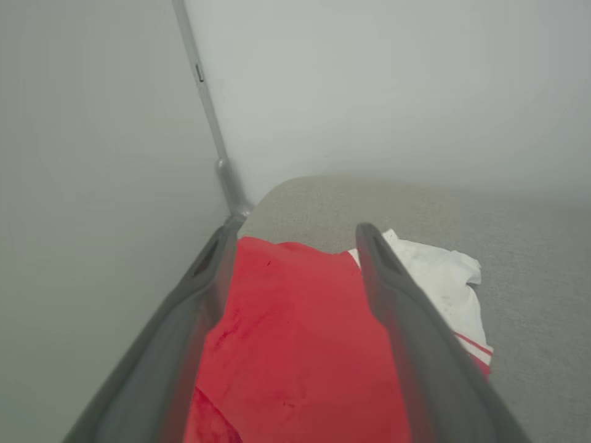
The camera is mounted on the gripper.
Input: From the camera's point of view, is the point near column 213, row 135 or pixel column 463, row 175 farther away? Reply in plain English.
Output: When pixel column 463, row 175 and the point near column 213, row 135 are compared by camera distance, the farther is the point near column 213, row 135.
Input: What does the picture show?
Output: A gripper's two fingers are above crumpled red and white material on a grey surface, with pale walls behind.
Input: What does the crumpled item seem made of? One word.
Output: Fabric
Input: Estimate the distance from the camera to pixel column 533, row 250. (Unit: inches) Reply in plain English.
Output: Pixel column 533, row 250 sits 13.2 inches from the camera.
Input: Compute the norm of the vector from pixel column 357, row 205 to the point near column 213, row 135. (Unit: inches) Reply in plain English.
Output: The Euclidean distance from pixel column 357, row 205 to the point near column 213, row 135 measures 17.9 inches.
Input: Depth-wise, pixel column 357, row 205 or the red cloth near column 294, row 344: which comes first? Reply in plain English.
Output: Looking at pixel column 357, row 205 and the red cloth near column 294, row 344, the camera sits closer to the red cloth near column 294, row 344.
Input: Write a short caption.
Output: Two dark gripper fingers hover over crumpled red and white material on a grey surface.
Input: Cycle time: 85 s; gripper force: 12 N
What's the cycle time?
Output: 85 s
